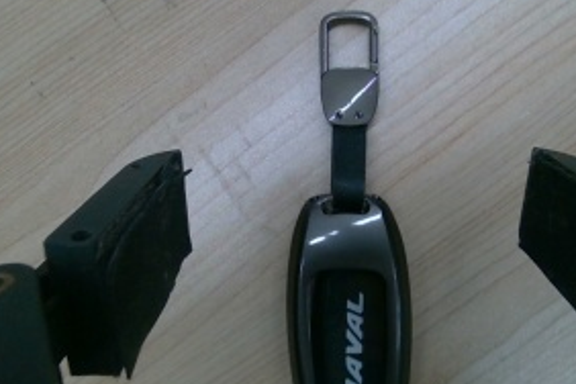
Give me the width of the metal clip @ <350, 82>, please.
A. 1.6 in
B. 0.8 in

B

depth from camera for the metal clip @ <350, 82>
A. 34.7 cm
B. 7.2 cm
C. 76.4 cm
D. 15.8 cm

D

